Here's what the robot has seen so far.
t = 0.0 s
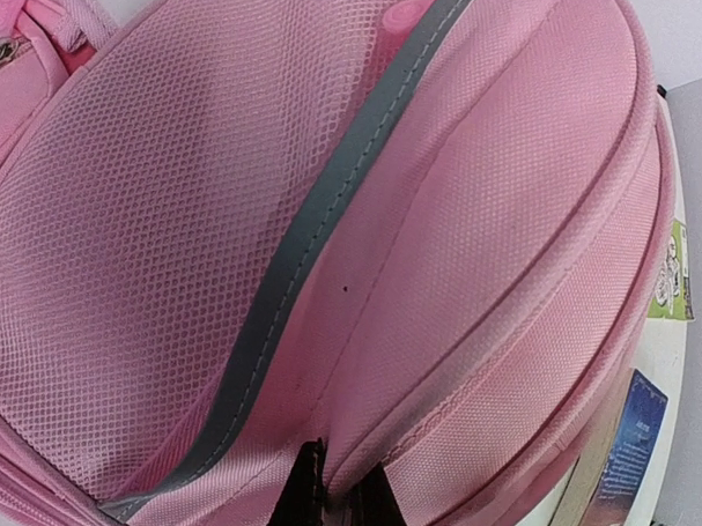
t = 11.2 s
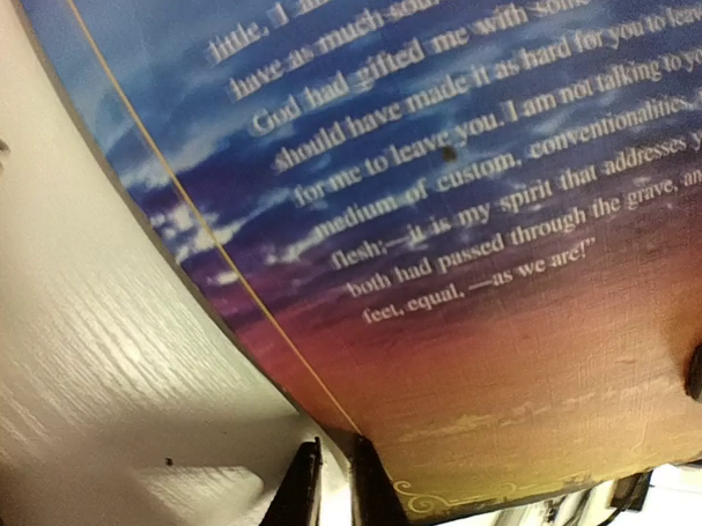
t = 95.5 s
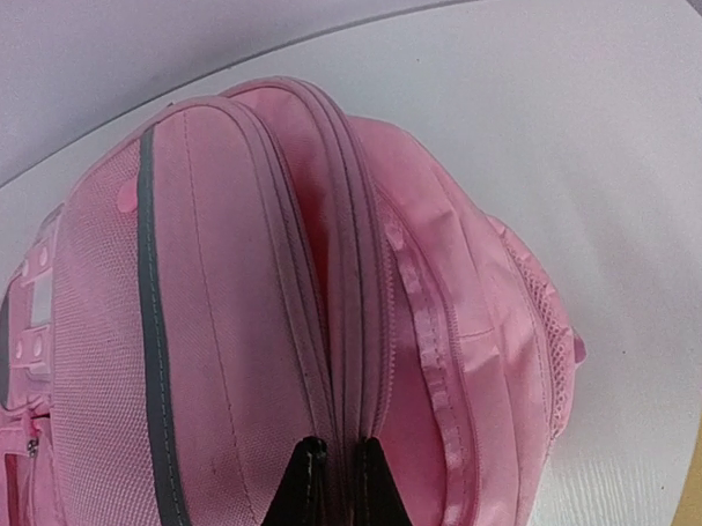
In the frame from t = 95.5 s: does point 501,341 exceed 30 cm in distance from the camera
No

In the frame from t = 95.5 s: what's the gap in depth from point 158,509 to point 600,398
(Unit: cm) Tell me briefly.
10.5 cm behind.

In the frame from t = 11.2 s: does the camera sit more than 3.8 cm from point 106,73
Yes

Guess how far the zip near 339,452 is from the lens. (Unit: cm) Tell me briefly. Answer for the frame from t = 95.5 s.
Close to 9.3 cm.

